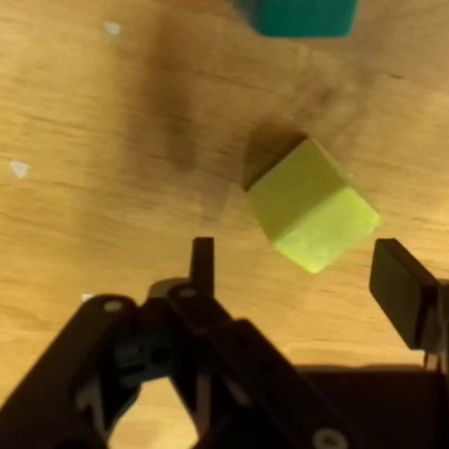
Width across the warm yellow cube at (315, 216), please. (in meters) Just the number. 0.033
